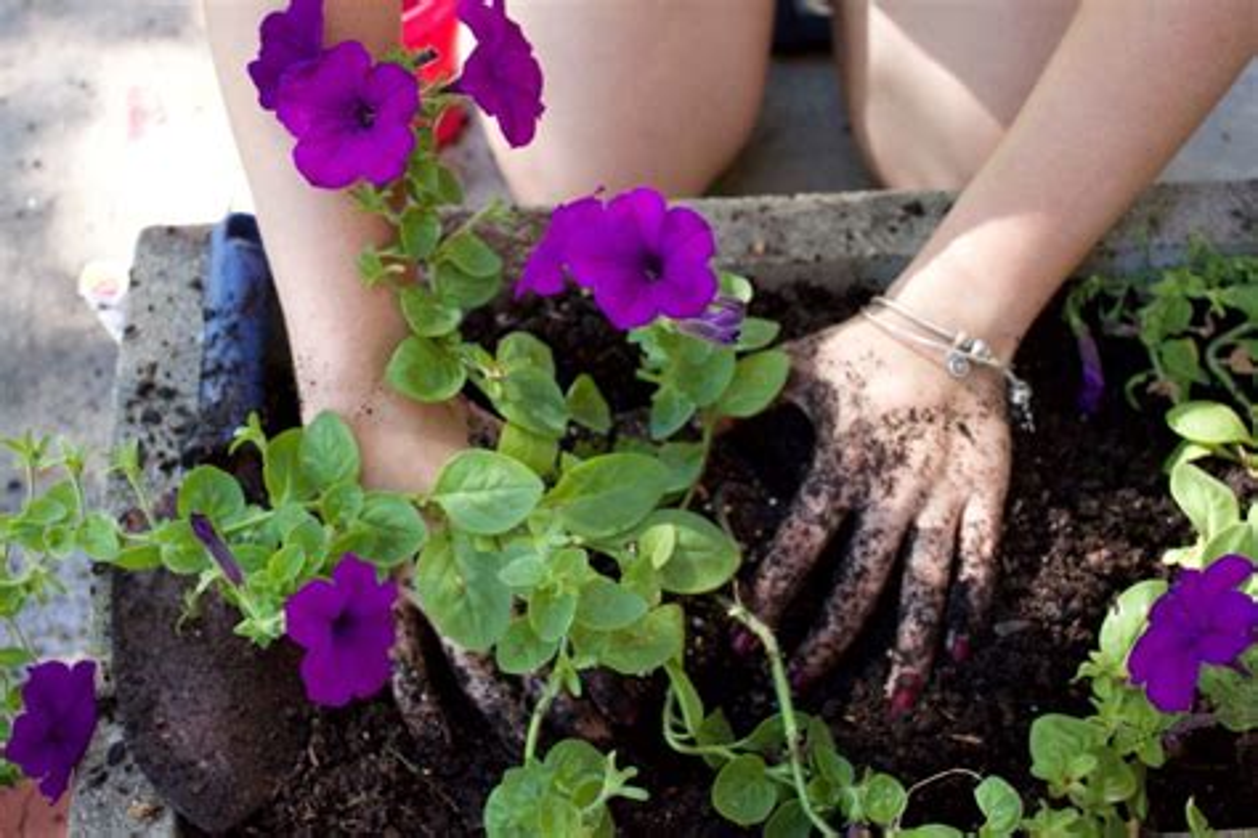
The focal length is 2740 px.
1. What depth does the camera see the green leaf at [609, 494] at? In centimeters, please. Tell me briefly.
Approximately 89.3cm.
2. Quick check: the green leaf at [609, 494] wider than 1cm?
Yes.
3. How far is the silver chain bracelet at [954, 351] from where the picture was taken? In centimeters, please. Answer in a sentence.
The camera is 98.9cm from the silver chain bracelet at [954, 351].
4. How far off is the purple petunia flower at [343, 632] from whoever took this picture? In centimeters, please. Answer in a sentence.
The depth is 82.5cm.
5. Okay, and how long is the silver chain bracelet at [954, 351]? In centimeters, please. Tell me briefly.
7.2cm, roughly.
